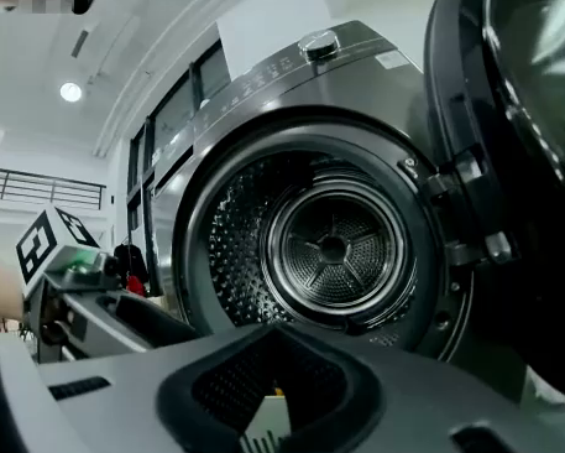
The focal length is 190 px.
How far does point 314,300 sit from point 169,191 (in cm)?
61.4

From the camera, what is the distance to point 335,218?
0.69 meters

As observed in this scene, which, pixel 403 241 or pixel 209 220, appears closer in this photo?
pixel 209 220

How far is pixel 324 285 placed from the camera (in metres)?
0.68

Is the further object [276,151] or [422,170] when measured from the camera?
[276,151]

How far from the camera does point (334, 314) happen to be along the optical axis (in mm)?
626

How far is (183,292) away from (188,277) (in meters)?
0.04

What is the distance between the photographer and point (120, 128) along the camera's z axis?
325.4 cm

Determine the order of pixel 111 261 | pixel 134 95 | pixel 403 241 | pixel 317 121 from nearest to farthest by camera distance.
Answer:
pixel 111 261, pixel 317 121, pixel 403 241, pixel 134 95

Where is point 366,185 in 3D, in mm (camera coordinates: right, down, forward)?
(294, -145, 615)

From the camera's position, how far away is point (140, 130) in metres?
3.55

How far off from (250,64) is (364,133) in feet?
6.62

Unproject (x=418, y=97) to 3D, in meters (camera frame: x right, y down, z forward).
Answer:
(0.168, -0.159, 0.174)

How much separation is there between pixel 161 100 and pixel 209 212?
464.0cm

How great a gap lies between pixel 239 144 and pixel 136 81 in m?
4.56

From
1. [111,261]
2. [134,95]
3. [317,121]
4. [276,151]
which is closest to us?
[111,261]

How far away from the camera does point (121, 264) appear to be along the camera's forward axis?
225.4cm

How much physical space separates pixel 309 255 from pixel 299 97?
1.874ft

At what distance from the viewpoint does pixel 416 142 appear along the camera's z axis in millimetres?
175

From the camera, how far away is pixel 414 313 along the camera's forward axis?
177 millimetres

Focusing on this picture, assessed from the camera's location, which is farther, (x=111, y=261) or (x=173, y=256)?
(x=173, y=256)

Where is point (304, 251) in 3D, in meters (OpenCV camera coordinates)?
(0.089, 0.100, 0.730)

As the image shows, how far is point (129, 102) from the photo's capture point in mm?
2849
